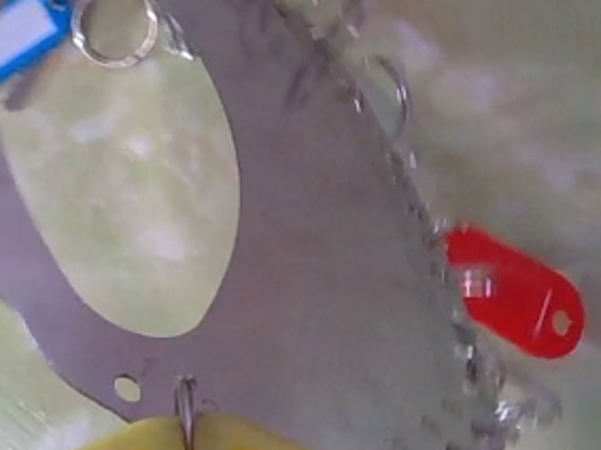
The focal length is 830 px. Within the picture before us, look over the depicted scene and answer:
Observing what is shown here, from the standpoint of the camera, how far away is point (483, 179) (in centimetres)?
23.0

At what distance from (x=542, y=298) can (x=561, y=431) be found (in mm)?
34

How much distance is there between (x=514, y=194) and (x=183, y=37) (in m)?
0.099

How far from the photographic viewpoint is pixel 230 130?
0.753ft

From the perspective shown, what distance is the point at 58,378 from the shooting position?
222 mm

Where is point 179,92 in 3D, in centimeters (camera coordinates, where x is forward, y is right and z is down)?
(23.0, -3.4, -3.7)

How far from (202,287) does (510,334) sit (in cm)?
7.9

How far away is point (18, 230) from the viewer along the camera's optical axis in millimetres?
223

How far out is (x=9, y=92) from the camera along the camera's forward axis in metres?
0.229

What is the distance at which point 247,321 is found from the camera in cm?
21.8

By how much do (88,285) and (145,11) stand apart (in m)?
0.080

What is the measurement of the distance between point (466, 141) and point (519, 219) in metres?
0.025

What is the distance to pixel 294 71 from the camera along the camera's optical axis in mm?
227

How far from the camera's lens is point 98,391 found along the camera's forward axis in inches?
8.62

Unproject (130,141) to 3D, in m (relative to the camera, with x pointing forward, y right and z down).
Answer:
(0.229, -0.048, -0.023)

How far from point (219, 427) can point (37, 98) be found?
16.5cm

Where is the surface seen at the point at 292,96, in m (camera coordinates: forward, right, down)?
(0.226, -0.003, -0.035)

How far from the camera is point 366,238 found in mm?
218
